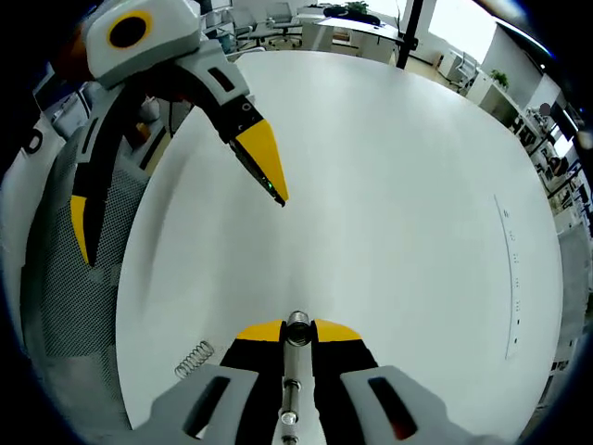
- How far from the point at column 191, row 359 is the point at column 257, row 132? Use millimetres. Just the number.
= 204
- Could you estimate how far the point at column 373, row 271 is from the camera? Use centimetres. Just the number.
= 17.6
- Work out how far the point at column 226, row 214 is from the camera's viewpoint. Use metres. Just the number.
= 0.195
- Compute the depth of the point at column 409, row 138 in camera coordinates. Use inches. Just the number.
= 9.7
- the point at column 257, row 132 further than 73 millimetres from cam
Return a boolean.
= true
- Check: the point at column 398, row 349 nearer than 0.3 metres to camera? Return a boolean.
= true
